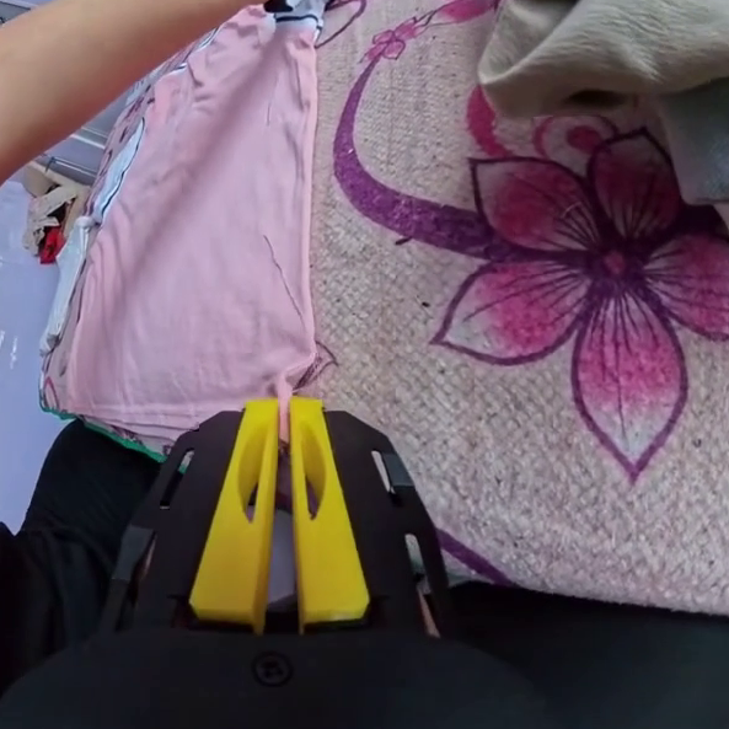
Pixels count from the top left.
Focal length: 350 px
How much depth separates the point at (x=192, y=654) from the point at (x=338, y=535)?
about 3.3 centimetres

Estimate depth: the point at (x=140, y=669).
about 3.2 centimetres

Can you tell how far the point at (x=241, y=582) is from the camera?
about 5.5 centimetres

Compute the depth of the point at (x=175, y=531) in camera coordinates.
about 6.1 centimetres

How far is the point at (x=338, y=535) away from the point at (x=223, y=545)?
about 2.5 centimetres

